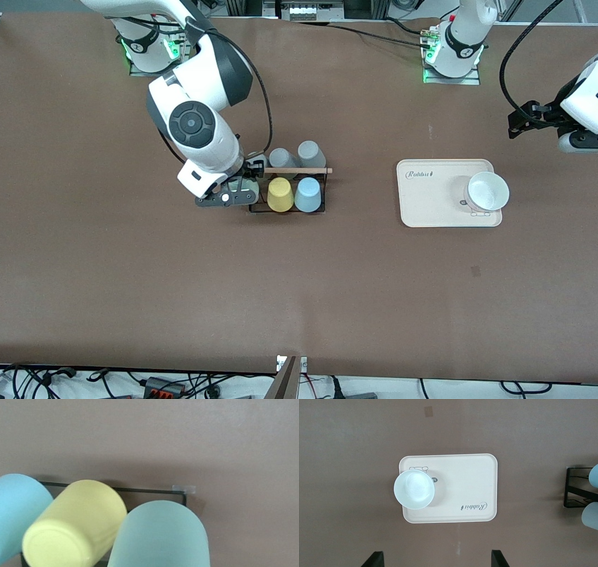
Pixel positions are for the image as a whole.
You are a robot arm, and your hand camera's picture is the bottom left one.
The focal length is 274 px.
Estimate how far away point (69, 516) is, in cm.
21.4
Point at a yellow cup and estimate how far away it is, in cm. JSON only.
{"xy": [72, 529], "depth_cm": 20.7}
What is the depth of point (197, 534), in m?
0.176
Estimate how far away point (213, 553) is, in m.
0.382
